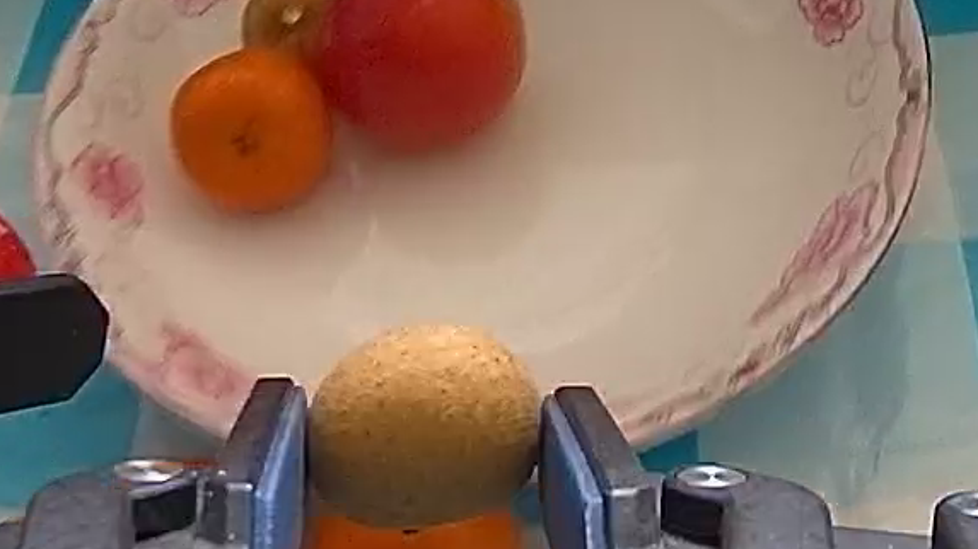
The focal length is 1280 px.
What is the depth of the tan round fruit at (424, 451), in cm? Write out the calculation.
Physical size ≈ 2.2 cm
Edge pixels: (424, 326), (424, 525)
Apparent size = 525 - 326 = 199 px
Distance from the camera = focal length · physical size / apparent size = 1280 · 2.2 / 199 = 14.2 cm
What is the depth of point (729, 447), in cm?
22.2
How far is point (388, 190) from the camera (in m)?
0.27
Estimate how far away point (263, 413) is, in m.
0.12
